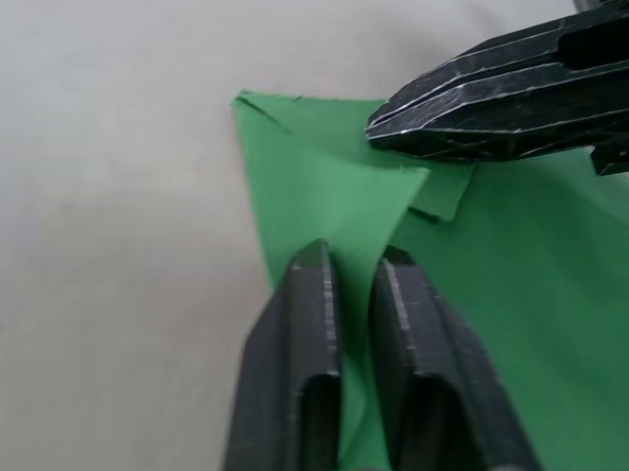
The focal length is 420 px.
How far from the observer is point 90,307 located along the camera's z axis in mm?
92

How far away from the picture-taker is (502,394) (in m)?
0.061

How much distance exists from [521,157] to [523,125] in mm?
10

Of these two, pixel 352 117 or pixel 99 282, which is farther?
pixel 352 117

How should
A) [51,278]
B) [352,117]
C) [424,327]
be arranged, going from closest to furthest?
1. [424,327]
2. [51,278]
3. [352,117]

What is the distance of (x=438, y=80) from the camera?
11.8cm

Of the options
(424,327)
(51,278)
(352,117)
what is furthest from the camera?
(352,117)

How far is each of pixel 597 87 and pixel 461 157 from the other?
1.41 inches

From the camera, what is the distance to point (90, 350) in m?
0.088

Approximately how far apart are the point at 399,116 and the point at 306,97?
0.112 feet

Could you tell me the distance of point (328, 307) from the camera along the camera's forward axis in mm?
68

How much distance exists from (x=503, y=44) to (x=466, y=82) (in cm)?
1.5

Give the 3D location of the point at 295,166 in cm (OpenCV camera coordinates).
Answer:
(-0.5, -1.9, 11.3)

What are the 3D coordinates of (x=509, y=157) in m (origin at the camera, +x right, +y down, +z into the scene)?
(0.053, -0.021, 0.113)

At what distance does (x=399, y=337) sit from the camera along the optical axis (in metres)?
0.063

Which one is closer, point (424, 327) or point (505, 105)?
point (424, 327)

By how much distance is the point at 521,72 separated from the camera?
108 millimetres

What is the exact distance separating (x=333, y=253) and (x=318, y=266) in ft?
0.037

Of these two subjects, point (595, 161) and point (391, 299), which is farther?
point (595, 161)

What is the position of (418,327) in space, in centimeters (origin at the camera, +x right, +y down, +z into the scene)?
(1.6, 1.4, 6.5)

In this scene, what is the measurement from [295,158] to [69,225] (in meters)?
0.059

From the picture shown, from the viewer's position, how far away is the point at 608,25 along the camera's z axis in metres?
0.105

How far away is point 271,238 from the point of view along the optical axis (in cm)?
10.5
